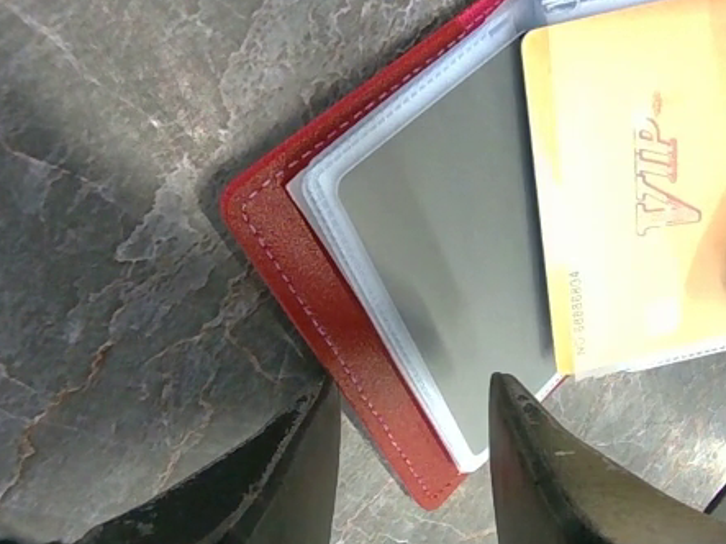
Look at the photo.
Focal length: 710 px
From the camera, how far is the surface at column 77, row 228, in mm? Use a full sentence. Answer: The range from the camera to the surface at column 77, row 228 is 115 mm.
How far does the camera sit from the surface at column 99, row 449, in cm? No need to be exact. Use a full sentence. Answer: The surface at column 99, row 449 appears at a camera distance of 13 cm.
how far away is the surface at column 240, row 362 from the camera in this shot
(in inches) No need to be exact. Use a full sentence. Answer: The range from the camera to the surface at column 240, row 362 is 5 in.
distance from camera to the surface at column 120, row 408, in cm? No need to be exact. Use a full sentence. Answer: Measured from the camera, the surface at column 120, row 408 is 13 cm away.
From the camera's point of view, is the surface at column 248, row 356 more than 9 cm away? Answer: Yes.
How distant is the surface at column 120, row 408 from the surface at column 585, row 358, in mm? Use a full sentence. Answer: The vector from the surface at column 585, row 358 to the surface at column 120, row 408 has a length of 108 mm.
